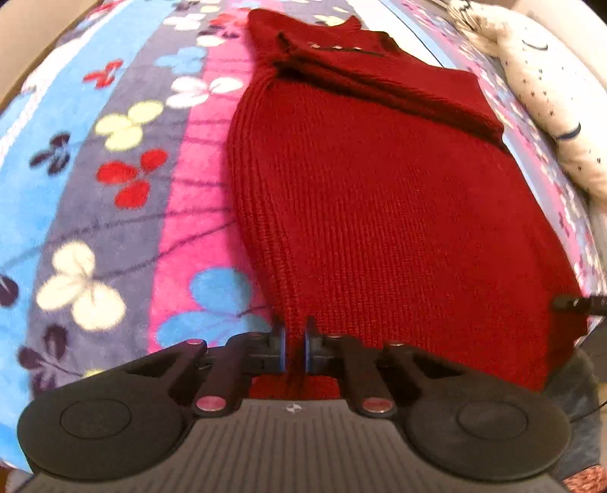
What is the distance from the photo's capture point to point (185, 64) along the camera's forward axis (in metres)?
0.267

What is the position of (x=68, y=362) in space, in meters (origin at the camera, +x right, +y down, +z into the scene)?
(-0.154, 0.074, 0.134)

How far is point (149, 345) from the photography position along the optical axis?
6.25 inches

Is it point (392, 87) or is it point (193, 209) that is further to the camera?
point (392, 87)

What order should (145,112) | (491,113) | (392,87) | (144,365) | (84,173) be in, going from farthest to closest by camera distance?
(491,113)
(392,87)
(145,112)
(84,173)
(144,365)

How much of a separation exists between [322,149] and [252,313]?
15.8 cm

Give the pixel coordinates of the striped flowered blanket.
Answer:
(114, 182)

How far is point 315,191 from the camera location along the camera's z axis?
225 mm

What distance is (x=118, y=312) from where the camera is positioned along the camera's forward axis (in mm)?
158

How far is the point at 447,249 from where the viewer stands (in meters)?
0.247

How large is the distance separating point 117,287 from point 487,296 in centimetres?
32.9

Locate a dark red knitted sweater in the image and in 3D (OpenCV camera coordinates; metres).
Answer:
[398,197], at (0.098, -0.053, 0.252)

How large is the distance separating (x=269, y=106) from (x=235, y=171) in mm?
103

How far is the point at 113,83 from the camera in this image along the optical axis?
22.7cm

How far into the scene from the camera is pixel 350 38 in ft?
1.183

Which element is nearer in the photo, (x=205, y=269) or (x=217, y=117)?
(x=205, y=269)

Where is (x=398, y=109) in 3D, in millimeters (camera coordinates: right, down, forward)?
(136, -189, 320)

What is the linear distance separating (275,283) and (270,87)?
221 mm

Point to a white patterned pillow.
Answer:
(550, 99)

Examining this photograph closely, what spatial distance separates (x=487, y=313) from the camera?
23.3 centimetres
